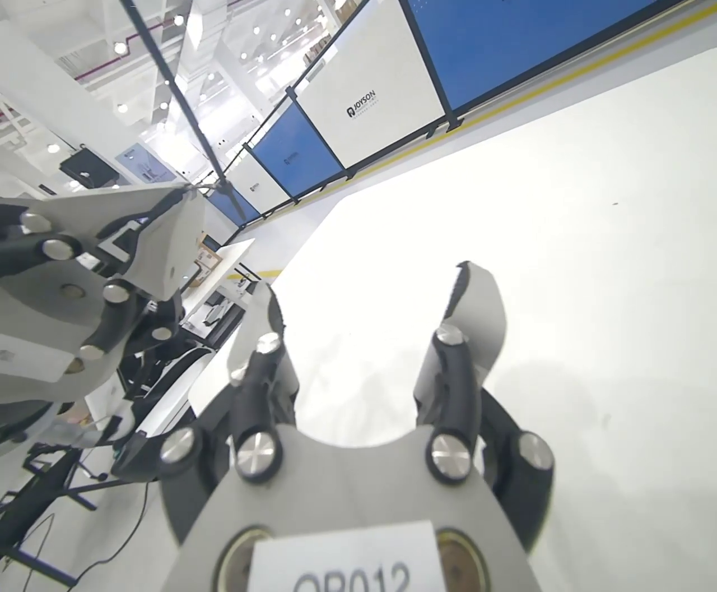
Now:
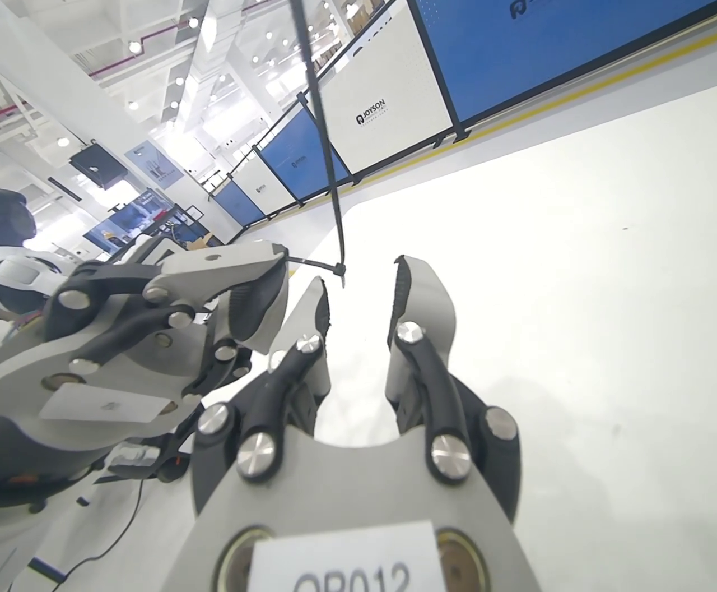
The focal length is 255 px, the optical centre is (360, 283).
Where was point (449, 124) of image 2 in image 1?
[441, 113]
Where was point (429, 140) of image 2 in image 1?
[422, 130]
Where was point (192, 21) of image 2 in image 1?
[178, 19]
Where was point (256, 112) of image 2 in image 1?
[247, 110]
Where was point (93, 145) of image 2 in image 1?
[82, 150]
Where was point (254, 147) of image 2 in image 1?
[245, 145]
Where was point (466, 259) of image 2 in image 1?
[452, 245]
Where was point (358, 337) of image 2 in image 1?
[345, 330]
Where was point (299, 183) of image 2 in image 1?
[293, 180]
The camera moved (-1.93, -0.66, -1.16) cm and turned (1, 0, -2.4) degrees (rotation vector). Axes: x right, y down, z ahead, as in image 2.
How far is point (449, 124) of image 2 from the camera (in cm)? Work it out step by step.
Same point in image 1: (441, 113)
Lens distortion: small
Corrected for the turn = (441, 113) rotated by (-1, 0, 2.4) degrees = (447, 123)
Parallax in x = 447 - 449 = -2 px, too small to triangulate
Estimated depth: about 214.3 cm
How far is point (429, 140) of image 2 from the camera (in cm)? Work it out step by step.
Same point in image 1: (422, 130)
Lens distortion: small
Corrected for the turn = (422, 130) rotated by (-1, 0, 2.4) degrees = (428, 139)
Parallax in x = 428 - 429 = -1 px, too small to triangulate
Estimated depth: about 229.4 cm
